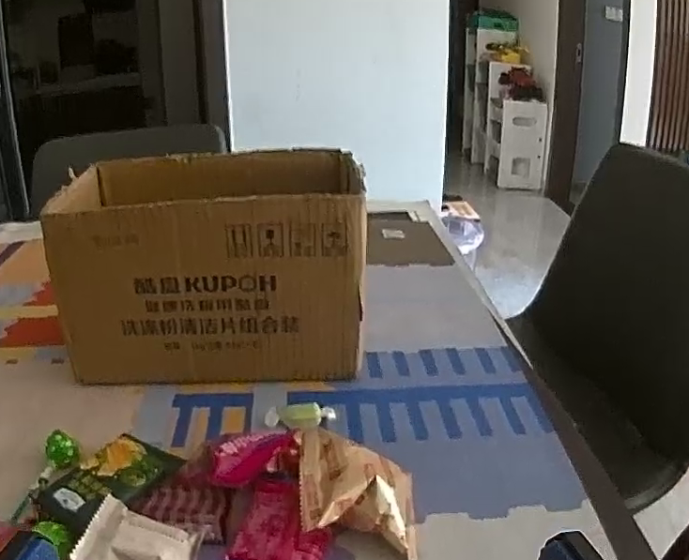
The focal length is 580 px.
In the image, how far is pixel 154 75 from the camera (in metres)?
1.702

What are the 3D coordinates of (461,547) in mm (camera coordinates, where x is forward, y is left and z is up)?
(296, -68, -148)

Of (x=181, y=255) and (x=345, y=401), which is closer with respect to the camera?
(x=181, y=255)

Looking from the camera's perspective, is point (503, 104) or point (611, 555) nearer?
point (611, 555)

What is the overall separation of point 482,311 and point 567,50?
3.339 meters

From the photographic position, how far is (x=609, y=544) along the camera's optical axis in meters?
0.292

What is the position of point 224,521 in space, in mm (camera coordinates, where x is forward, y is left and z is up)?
(307, 68, -138)

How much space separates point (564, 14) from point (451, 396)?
11.520ft

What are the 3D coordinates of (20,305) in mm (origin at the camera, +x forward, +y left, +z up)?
(567, 355, -19)

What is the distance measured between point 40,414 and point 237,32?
1290mm

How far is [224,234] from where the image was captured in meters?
0.382

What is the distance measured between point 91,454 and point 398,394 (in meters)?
0.229

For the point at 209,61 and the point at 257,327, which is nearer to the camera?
the point at 257,327

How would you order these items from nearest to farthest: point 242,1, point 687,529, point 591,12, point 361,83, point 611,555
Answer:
point 611,555 → point 687,529 → point 242,1 → point 361,83 → point 591,12

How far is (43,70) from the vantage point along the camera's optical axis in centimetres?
292.6

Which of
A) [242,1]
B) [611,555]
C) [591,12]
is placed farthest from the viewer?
[591,12]

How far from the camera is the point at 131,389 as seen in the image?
1.404 feet

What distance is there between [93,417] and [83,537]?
15.2 centimetres

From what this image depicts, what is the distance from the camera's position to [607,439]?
0.720m

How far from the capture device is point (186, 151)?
952 millimetres

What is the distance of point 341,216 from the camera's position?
0.382 meters

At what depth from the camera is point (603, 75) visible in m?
3.231

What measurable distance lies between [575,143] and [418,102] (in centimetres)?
237.5
